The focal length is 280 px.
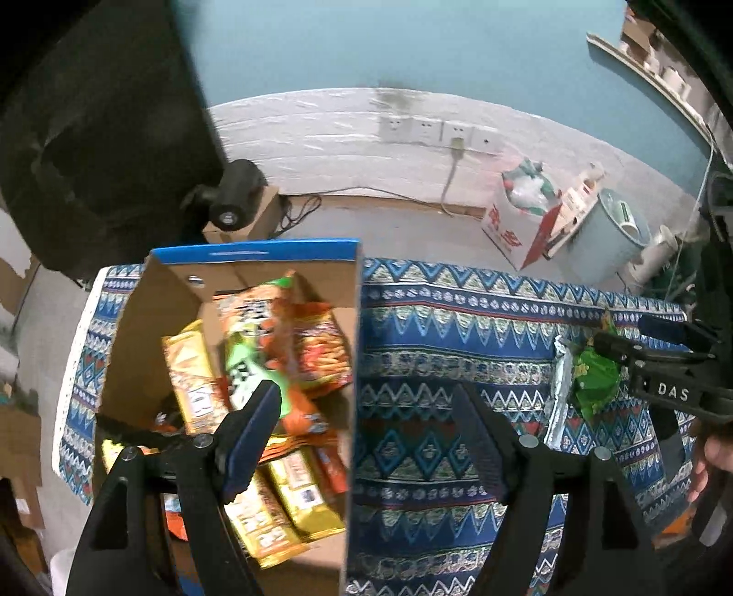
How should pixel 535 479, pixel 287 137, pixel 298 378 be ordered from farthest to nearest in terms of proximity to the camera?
pixel 287 137 > pixel 298 378 > pixel 535 479

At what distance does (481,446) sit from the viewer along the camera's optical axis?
0.08 meters

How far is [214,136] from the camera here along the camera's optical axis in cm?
65.6

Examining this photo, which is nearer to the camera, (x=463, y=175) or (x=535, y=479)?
(x=535, y=479)

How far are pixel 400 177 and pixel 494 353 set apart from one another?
68.7 cm

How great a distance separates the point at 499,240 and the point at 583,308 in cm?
52.6

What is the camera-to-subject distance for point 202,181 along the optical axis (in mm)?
670

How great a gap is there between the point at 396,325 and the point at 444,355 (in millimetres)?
59

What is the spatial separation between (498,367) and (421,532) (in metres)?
0.19

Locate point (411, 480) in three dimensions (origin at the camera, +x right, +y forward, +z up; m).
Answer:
(0.042, 0.216, -0.153)

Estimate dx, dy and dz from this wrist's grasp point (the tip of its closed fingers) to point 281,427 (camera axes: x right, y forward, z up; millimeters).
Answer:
(-52, 31, -40)

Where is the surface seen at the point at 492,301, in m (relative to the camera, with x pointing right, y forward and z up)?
(0.149, 0.305, 0.009)

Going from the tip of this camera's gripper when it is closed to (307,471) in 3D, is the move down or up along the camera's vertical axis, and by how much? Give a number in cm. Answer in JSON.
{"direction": "down", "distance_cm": 9.1}

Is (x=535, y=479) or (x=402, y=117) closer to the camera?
(x=535, y=479)

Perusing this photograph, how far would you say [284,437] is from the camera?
164 mm

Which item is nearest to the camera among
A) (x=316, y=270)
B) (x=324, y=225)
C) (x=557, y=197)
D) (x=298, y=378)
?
(x=298, y=378)

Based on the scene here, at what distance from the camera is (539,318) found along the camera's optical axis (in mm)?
299

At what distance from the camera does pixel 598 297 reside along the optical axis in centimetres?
29.7

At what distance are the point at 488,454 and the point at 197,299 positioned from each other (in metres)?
0.35

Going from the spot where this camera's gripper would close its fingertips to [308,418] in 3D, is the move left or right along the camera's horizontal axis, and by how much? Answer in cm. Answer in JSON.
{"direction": "left", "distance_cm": 3.6}

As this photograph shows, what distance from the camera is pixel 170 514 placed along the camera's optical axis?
0.15m

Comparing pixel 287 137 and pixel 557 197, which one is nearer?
pixel 557 197

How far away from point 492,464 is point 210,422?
0.651ft

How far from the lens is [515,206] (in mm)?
588

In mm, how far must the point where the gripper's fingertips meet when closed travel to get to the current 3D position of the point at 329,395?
150

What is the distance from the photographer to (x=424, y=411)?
247 millimetres

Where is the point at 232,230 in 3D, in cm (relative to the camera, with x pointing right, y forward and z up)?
(-38.4, 73.0, 22.9)
